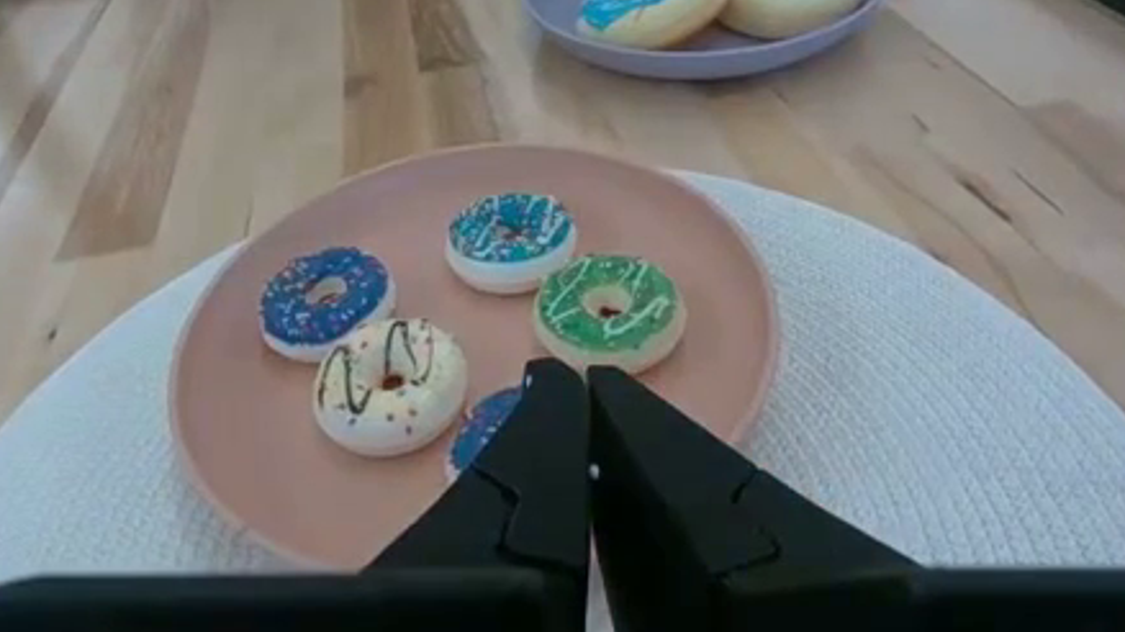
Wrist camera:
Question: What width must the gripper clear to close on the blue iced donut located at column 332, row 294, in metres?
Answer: I'd say 0.047 metres.

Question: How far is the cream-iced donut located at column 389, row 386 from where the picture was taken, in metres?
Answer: It's 0.268 metres away.

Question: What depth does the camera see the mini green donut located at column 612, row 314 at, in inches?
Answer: Its depth is about 10.9 inches.

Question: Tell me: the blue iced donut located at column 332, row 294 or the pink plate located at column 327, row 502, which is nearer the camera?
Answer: Going with the pink plate.

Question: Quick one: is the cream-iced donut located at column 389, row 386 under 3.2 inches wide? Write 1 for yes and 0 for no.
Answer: 1

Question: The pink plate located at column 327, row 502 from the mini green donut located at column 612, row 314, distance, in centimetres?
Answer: I get 10.8 centimetres.

